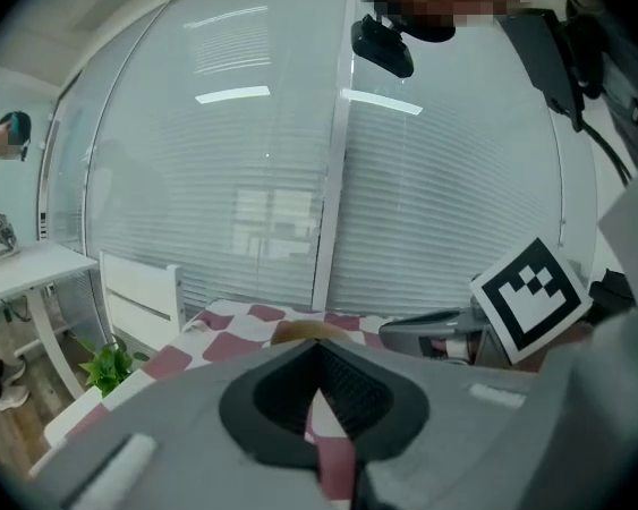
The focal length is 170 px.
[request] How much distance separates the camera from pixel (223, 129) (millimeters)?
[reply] Depth: 339 mm.
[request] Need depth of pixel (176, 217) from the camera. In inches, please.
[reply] It's roughly 14.9 in from the lens.
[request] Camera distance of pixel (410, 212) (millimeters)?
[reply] About 382 mm.
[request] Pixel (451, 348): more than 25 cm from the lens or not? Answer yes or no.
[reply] no
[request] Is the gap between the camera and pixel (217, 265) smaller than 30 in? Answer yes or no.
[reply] yes
